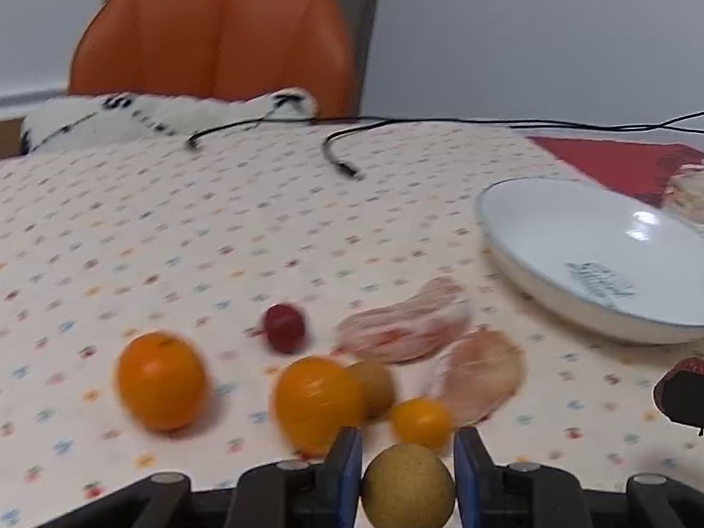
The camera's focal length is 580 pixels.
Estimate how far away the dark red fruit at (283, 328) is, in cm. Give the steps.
Physical size ≈ 2.5 cm
Edges: (283, 303), (283, 353)
Size in pixels = 353 − 303 = 50 px
Depth = focal length × physical size / size in pixels = 580 × 2.5 / 50 = 29.0 cm
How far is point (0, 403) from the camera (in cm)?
21.3
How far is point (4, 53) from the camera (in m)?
1.206
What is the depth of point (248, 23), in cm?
86.7
